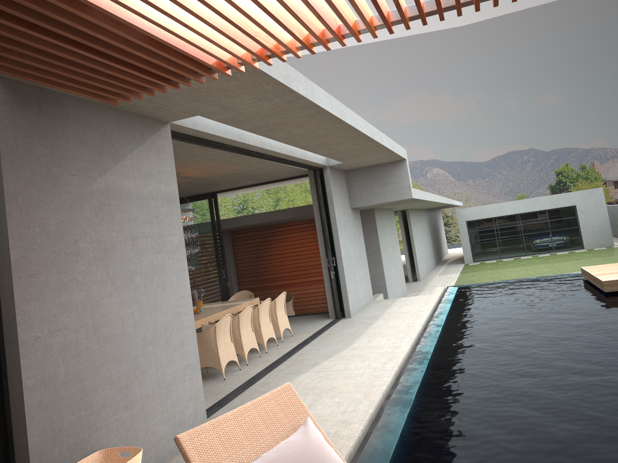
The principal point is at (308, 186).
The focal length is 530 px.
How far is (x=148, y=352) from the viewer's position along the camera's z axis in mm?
4824

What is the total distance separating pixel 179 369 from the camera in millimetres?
5230

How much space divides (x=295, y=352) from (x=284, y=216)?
518 cm

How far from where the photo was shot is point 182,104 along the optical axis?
521 centimetres

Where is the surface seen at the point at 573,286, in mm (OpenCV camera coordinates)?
(5483, 2072, 11050)

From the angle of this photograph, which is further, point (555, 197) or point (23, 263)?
point (555, 197)

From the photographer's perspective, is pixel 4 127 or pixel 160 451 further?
pixel 160 451

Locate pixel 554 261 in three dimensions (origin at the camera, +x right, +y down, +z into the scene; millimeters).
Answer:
(10158, 3083, 22029)

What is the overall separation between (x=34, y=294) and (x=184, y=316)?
1.91 m

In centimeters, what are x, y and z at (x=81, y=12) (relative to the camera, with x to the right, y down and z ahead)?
(-113, -87, 265)

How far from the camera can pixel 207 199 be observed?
13.3 metres

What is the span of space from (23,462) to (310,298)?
13.0 m

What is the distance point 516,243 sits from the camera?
86.6 feet

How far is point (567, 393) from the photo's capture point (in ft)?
16.5

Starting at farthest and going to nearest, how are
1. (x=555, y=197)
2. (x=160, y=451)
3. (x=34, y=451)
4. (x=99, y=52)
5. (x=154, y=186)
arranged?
1. (x=555, y=197)
2. (x=154, y=186)
3. (x=160, y=451)
4. (x=34, y=451)
5. (x=99, y=52)

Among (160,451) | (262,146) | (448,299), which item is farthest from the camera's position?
(448,299)

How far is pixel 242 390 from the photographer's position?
6.73 meters

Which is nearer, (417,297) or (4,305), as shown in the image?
(4,305)

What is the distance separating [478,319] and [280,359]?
3.49 m

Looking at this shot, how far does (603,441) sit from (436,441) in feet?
4.06

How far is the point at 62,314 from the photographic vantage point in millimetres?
3970

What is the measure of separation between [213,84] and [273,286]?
12608mm

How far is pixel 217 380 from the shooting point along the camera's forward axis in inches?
292
